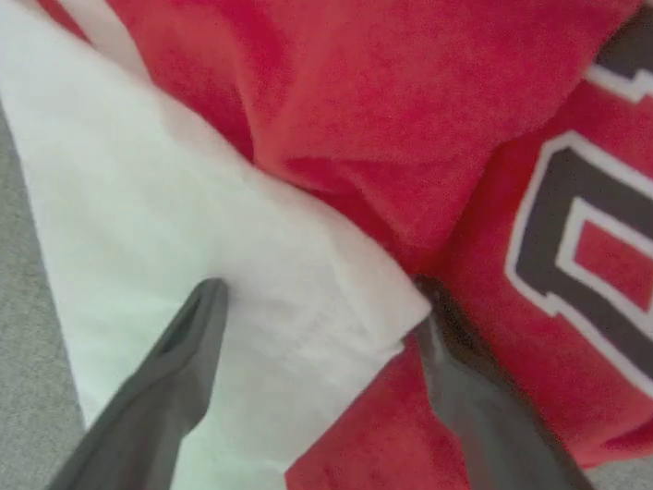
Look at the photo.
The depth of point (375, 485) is 0.11 m.
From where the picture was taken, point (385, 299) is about 0.09 m away.
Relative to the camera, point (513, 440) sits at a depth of 0.06 m.
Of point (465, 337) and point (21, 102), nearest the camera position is point (465, 337).
